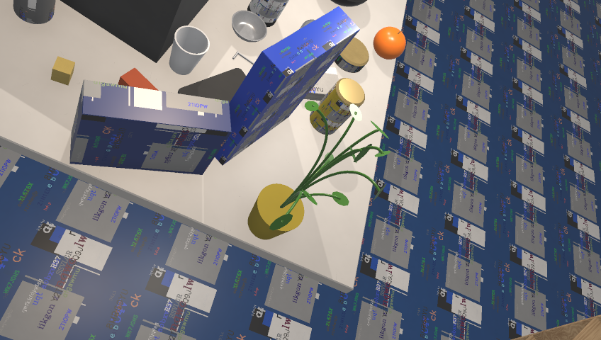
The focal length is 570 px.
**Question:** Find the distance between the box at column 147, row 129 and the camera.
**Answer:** That's 85.4 cm.

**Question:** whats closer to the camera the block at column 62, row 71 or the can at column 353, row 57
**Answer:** The block.

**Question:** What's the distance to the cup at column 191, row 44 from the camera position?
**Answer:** 108.9 cm, roughly.

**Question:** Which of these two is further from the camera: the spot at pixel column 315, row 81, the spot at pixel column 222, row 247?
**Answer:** the spot at pixel column 222, row 247

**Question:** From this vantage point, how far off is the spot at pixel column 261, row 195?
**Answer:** Around 96.0 cm.

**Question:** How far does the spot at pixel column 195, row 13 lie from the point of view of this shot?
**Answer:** Roughly 115.9 cm.

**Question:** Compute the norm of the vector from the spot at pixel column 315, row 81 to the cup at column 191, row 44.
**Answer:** The distance is about 25.4 cm.

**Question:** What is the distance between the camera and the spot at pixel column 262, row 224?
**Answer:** Estimated at 95.3 cm.

